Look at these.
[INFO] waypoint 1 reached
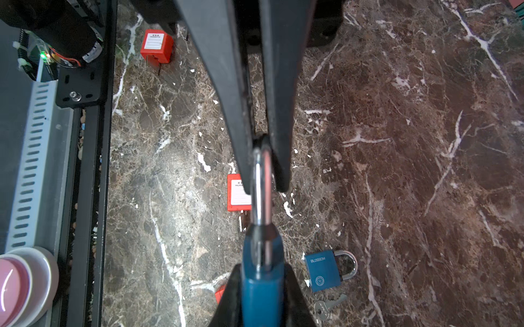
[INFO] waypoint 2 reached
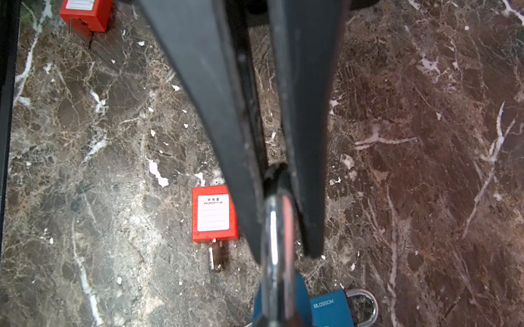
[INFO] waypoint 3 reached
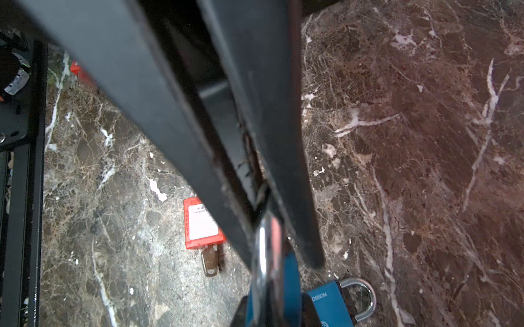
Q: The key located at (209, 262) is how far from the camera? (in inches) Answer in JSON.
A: {"result_in": 8.0}
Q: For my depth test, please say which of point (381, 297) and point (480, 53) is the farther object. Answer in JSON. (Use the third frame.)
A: {"result": "point (480, 53)"}
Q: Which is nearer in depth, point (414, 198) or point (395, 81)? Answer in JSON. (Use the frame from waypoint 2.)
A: {"result": "point (414, 198)"}
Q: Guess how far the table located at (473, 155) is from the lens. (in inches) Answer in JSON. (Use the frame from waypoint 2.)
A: {"result_in": 10.8}
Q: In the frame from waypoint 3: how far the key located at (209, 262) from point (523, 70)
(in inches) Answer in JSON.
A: {"result_in": 14.8}
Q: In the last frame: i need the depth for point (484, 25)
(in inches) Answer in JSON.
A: {"result_in": 10.1}
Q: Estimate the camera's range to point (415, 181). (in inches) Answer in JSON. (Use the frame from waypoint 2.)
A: {"result_in": 10.3}
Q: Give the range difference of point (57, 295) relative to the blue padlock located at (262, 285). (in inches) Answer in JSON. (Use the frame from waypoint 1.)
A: {"result_in": 6.8}
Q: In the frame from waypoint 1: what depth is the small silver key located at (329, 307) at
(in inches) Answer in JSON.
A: {"result_in": 8.8}
